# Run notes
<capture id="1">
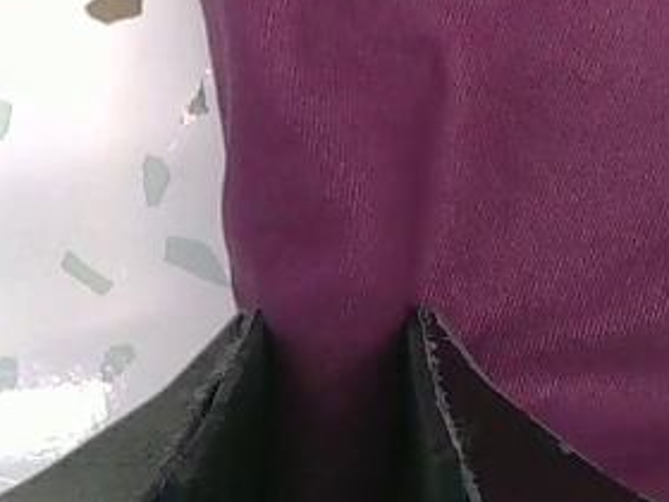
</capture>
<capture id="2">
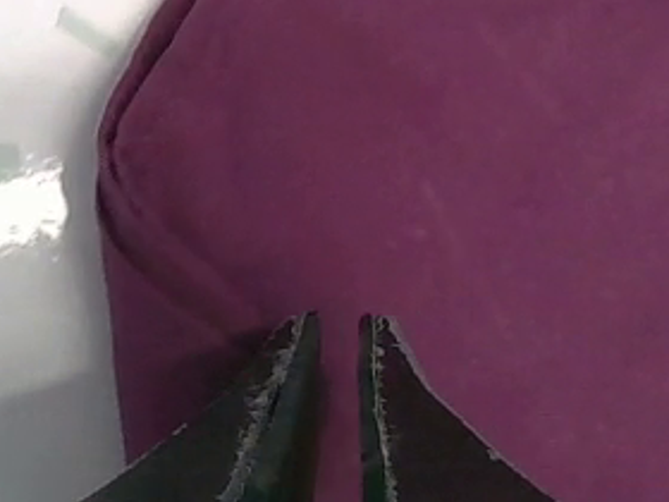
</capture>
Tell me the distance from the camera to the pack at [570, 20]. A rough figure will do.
Roughly 0.19m

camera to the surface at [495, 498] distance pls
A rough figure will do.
Roughly 0.08m

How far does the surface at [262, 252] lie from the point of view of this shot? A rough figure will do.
Roughly 0.16m

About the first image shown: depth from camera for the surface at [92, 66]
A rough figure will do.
Roughly 0.18m

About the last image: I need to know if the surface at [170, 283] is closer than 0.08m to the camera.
No

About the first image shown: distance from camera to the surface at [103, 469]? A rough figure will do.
Roughly 0.09m

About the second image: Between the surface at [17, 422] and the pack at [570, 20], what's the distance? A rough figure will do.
Roughly 0.13m

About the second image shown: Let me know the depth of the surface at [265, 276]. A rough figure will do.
Roughly 0.16m

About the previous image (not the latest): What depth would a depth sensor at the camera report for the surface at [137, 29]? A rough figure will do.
Roughly 0.18m

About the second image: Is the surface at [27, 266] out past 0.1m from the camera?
Yes

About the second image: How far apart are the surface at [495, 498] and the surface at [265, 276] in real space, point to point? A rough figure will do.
Roughly 0.08m

